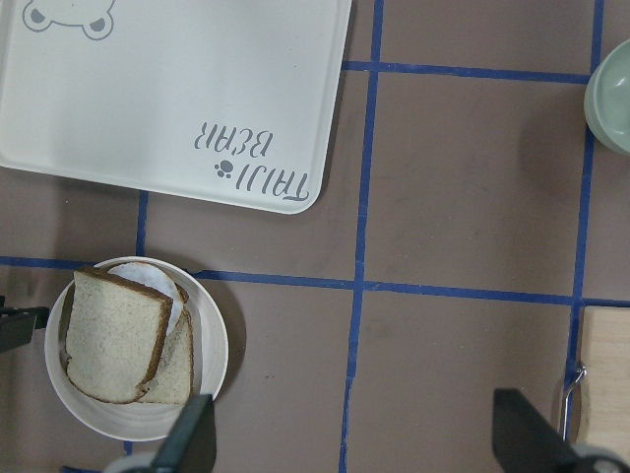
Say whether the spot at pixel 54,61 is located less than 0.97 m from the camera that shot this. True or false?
True
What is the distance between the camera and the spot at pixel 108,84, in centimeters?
About 50.5 cm from the camera.
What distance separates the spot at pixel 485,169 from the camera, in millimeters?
It's about 496 mm away.
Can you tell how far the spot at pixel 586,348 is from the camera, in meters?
0.486 m, roughly.
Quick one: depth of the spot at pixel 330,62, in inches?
Its depth is about 19.5 in.
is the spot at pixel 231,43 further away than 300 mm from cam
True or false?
True
